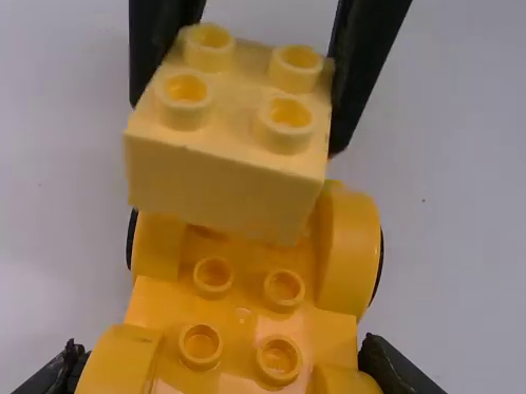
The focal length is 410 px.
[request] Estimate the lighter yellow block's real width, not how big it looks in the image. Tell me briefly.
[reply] 1.3 inches or so.
